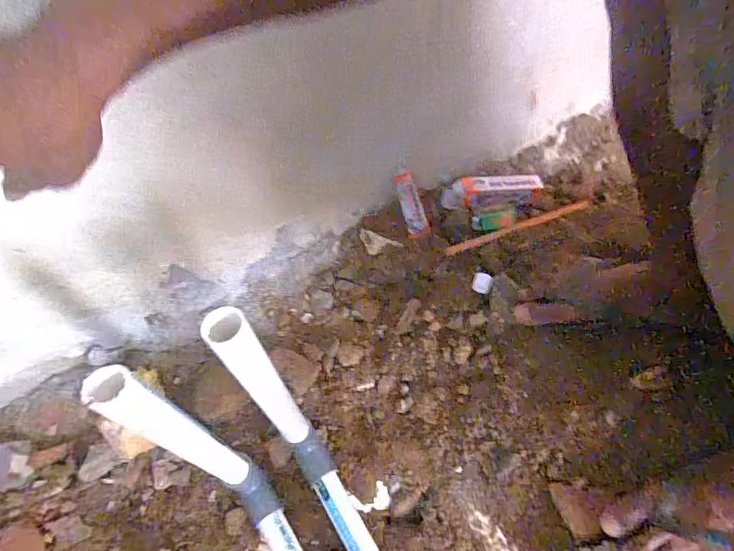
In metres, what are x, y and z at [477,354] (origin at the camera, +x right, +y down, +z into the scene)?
(0.155, 0.111, 0.608)

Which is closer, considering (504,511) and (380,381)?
(504,511)

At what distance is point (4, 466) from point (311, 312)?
0.451m

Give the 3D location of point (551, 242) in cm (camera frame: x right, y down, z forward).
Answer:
(27.7, -5.0, 65.2)

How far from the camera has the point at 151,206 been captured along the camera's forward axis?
514mm

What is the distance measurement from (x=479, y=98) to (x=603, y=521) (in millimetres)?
622

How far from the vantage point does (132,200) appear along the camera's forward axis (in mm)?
495

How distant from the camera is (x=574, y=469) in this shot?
52.0cm

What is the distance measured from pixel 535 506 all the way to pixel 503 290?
11.06 inches

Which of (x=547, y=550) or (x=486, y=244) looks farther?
(x=486, y=244)

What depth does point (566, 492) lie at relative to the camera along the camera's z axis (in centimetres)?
51.9

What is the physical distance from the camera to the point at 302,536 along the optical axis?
53.9 cm

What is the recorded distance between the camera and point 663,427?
0.486m

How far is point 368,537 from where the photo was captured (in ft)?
1.737

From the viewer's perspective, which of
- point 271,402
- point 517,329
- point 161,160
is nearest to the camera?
point 271,402

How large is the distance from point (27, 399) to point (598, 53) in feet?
3.474

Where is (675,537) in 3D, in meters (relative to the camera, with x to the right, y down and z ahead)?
(0.325, 0.275, 0.457)

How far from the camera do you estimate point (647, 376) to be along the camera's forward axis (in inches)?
20.03

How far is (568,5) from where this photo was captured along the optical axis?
0.663 meters

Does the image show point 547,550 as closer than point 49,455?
Yes

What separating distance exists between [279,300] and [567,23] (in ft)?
2.096

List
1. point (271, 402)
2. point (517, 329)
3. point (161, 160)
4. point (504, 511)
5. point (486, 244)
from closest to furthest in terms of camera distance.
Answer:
point (271, 402) < point (161, 160) < point (504, 511) < point (517, 329) < point (486, 244)

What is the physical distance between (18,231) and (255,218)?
0.268 meters
